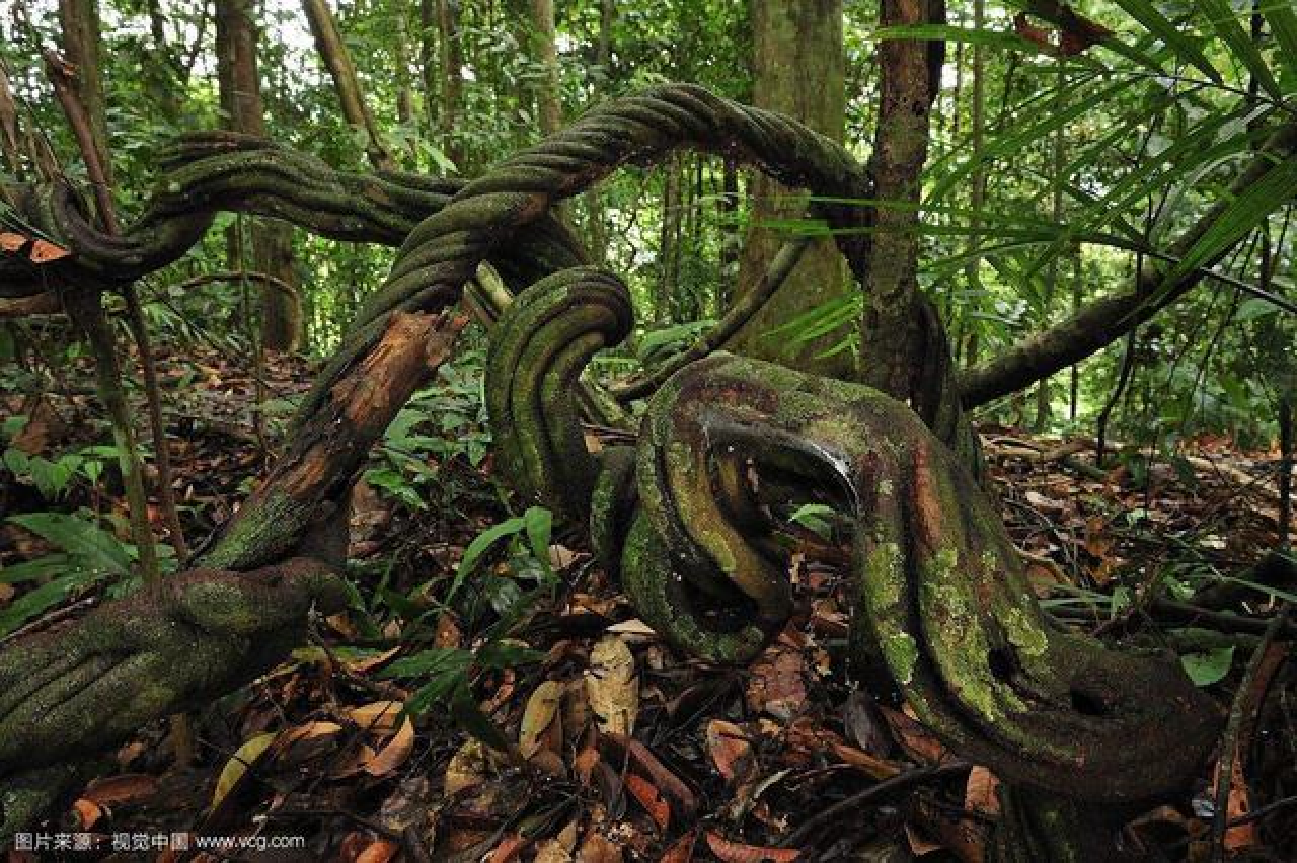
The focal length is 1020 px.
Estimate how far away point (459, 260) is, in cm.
176.5
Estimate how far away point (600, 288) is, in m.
1.678
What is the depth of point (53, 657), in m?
1.393
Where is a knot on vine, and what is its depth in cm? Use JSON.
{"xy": [900, 547], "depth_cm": 138.7}
